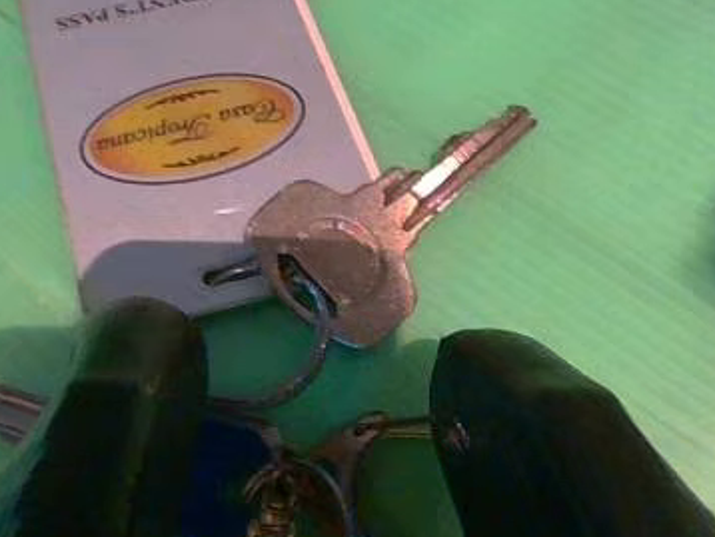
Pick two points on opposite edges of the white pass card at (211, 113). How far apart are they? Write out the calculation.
Real size ≈ 4.9 cm
Edge pixels: (50, 149), (339, 85)
Apparent size = √((339 - 50)² + (149 - 85)²) = 296 px
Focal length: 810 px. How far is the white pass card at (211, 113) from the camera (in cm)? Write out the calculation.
Depth = focal length · real size / apparent size = 810 · 4.9 / 296 = 13.4 cm
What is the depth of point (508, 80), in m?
0.134
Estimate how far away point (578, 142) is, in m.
0.128
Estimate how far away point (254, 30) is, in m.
0.141
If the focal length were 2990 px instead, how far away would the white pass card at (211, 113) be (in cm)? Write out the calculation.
Depth = focal length · real size / apparent size = 2990 · 4.9 / 296 = 49.5 cm
